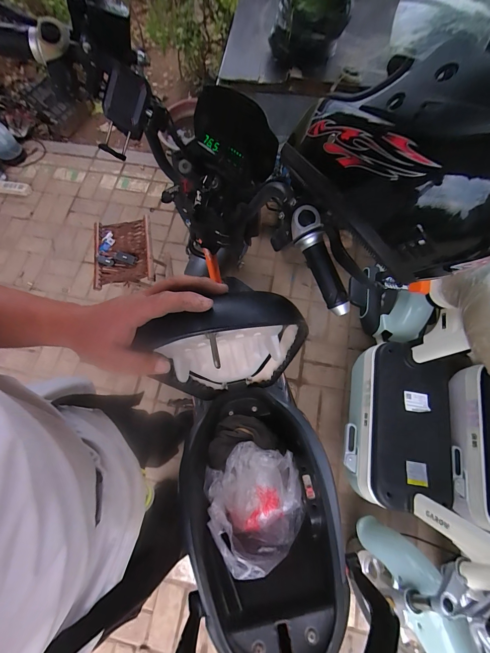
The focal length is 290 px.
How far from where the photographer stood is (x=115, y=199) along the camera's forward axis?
5.449ft

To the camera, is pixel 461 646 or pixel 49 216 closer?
pixel 461 646

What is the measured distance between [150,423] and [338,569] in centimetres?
80.3

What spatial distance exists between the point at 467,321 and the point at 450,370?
50.6 centimetres

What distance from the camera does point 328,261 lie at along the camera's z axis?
415mm

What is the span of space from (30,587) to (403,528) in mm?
1114

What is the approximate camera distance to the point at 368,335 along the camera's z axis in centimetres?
129.7

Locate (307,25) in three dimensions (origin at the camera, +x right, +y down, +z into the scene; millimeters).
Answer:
(247, -1188, 1152)

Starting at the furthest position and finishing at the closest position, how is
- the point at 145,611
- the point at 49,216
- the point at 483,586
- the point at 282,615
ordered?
1. the point at 49,216
2. the point at 145,611
3. the point at 483,586
4. the point at 282,615

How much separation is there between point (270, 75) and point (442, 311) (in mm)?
1306

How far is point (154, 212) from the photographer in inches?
63.34

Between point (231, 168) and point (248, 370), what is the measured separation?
436 mm

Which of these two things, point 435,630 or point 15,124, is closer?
point 435,630

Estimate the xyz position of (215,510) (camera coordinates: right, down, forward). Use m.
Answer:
(-0.053, 0.334, 0.528)

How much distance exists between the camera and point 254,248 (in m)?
1.49

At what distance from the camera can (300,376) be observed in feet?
4.16

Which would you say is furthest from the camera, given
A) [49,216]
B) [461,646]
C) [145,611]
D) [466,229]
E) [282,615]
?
[49,216]

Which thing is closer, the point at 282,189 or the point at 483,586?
the point at 282,189

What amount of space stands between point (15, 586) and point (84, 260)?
1.55 meters

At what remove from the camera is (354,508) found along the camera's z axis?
3.444ft

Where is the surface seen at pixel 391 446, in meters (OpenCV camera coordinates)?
(0.441, 0.364, 0.880)

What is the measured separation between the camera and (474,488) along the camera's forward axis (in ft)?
2.90

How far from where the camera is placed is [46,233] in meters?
1.55
